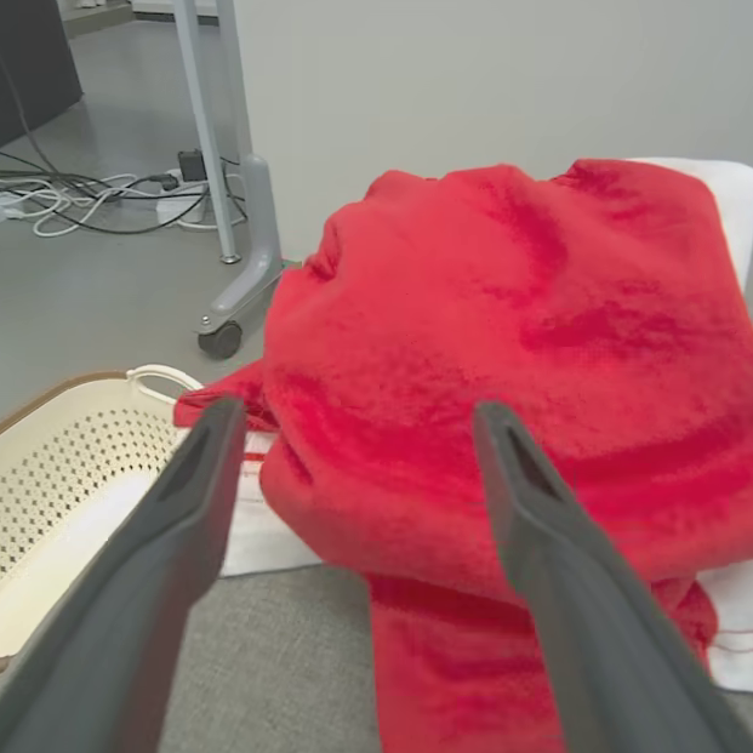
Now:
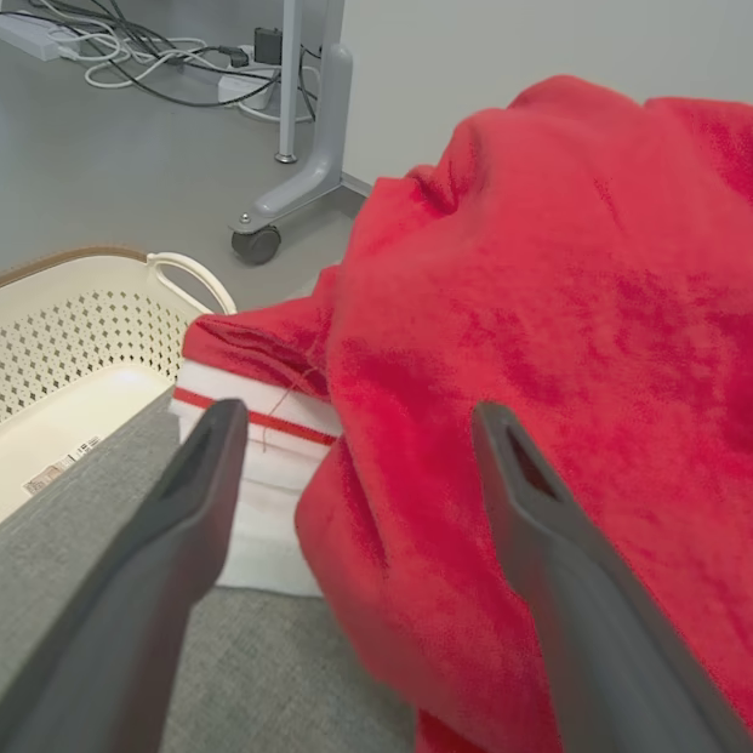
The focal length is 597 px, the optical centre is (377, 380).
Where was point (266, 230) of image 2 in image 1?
[227, 326]
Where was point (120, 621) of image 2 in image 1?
on the gripper
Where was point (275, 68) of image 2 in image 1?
[203, 183]
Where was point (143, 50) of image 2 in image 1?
[82, 195]
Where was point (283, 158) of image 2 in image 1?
[227, 259]
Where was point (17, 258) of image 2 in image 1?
[8, 405]
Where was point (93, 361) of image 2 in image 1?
[98, 478]
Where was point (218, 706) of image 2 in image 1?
[253, 652]
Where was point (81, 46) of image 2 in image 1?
[25, 205]
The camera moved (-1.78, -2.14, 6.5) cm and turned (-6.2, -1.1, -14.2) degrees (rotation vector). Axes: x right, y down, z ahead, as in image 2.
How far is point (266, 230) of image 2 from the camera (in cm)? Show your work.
In image 1: (227, 326)
Lens distortion: small
Without the rotation = (227, 326) rotated by (6.2, 1.1, 14.2) degrees = (262, 226)
Disparity in x = 262 − 266 = -4 px, too small to triangulate
Estimated depth ≈ 81.9 cm
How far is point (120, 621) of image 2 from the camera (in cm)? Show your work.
In image 1: it moves with the camera, so can't triangulate
Estimated depth ≈ 6.5 cm
